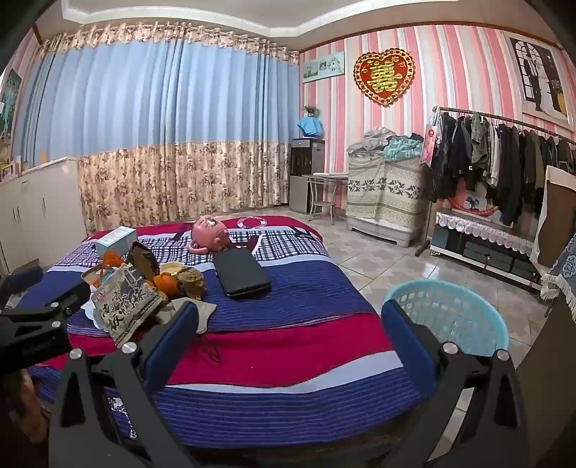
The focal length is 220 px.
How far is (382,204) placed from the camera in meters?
1.95

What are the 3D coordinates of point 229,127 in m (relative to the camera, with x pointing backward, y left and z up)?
(-2.464, 0.736, 1.354)

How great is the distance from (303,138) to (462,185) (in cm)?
203.4

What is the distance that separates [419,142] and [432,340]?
2157 millimetres

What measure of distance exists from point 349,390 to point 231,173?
2.80 m

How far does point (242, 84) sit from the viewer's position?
2.35 meters

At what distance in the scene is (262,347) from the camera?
242mm

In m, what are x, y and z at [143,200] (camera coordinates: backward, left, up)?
(-2.046, 1.603, 0.396)

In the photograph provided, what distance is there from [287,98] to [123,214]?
2.67 metres

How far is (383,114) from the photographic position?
2.12m

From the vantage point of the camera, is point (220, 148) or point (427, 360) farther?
point (220, 148)

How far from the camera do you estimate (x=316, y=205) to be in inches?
114.43

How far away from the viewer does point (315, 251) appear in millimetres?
489

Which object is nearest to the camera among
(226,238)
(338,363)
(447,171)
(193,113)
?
(338,363)

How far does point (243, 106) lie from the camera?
2.48m

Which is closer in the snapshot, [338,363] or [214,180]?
[338,363]

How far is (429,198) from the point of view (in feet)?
5.09

